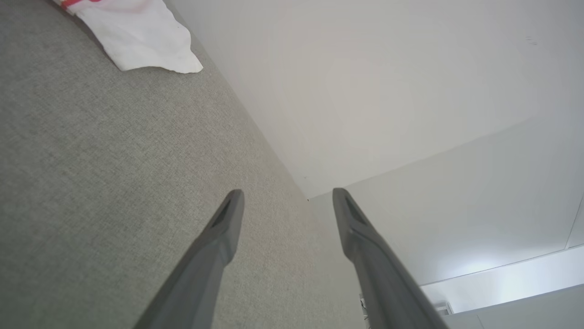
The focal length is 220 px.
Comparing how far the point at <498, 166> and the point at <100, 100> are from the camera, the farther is the point at <498, 166>.
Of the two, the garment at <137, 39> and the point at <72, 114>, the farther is the garment at <137, 39>.
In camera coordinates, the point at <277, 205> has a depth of 31.0 cm.
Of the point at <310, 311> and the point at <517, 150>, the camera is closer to the point at <310, 311>.
